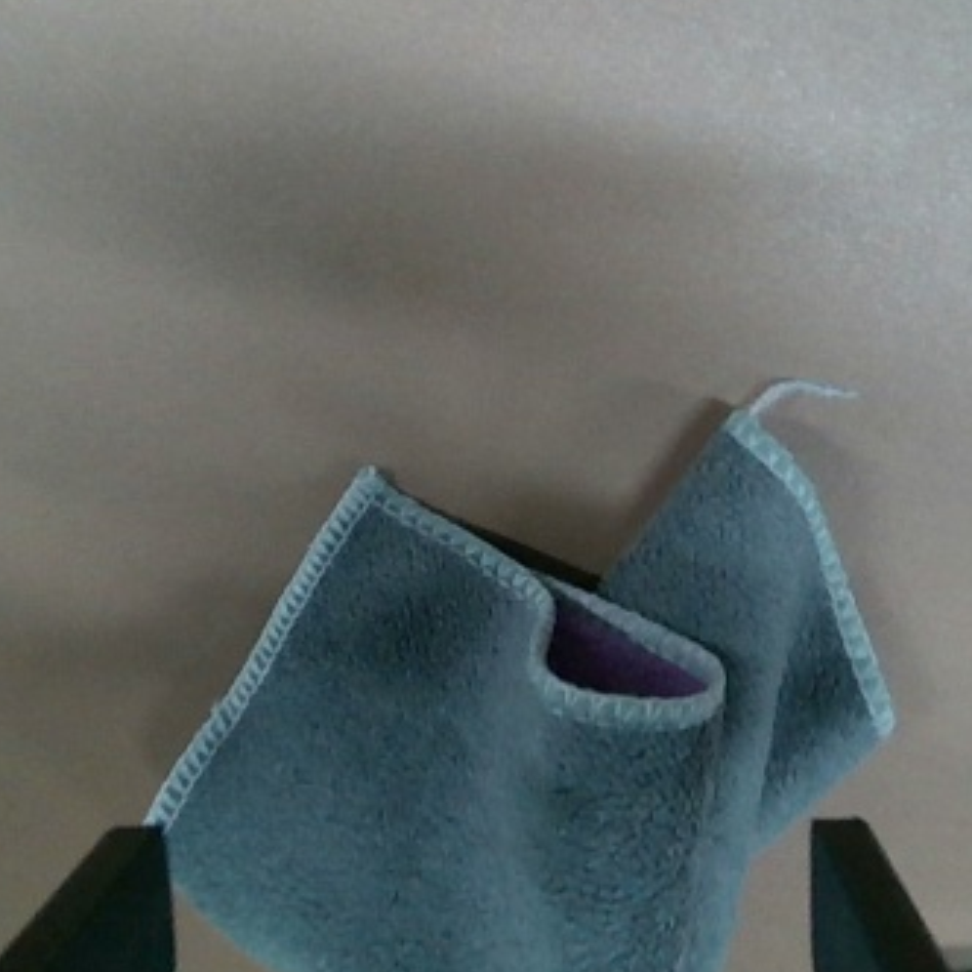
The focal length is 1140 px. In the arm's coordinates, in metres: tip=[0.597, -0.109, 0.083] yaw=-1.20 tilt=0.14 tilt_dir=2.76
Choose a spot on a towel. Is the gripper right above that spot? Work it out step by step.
Towel: pixel (481, 791)
Spot straight below the gripper: (527, 716)
Offset right in the image ≈ -0.011 m
Offset up in the image ≈ -0.023 m
Image right, in the arm's axes = (cos(yaw), sin(yaw)) = (cos(-1.20), sin(-1.20)) = (0.362, -0.932)
Image up, in the arm's axes = (-sin(yaw), cos(yaw)) = (0.932, 0.362)
Move = offset right · image right + offset up · image up = -0.011 · (0.362, -0.932) + (-0.023) · (0.932, 0.362) = (-0.025, 0.002) m
New position = tip + move = (0.597, -0.109) + (-0.025, 0.002) = (0.572, -0.107) m
Length of the move = √((-0.025)² + 0.002²) = 0.025 m
Lined up (within 0.02 m)? 0.025 ≥ 0.02, so no
